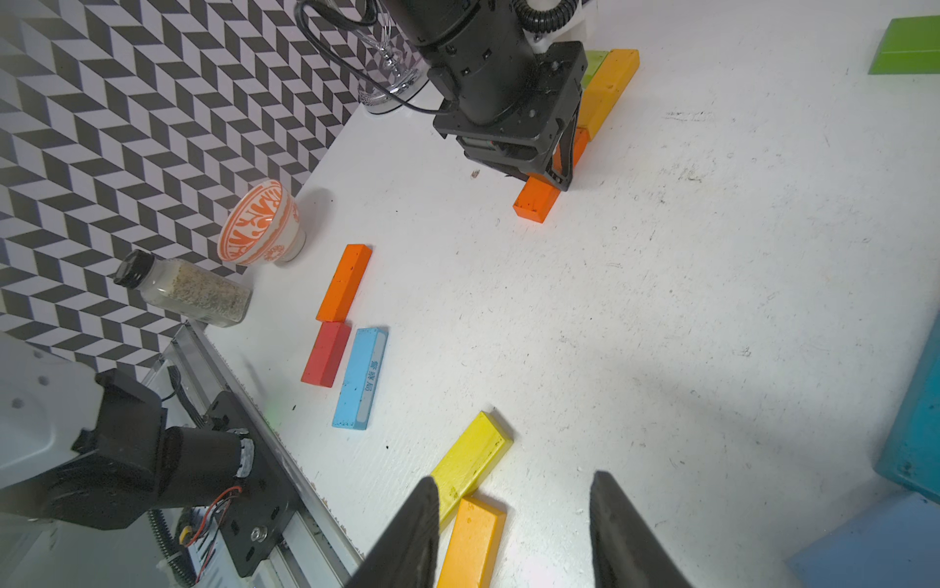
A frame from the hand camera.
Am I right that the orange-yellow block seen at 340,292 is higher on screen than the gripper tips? yes
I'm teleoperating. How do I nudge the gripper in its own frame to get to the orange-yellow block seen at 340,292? left by 16.2 cm; down by 5.7 cm; forward by 25.2 cm
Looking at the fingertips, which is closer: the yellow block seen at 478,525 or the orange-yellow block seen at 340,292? the yellow block
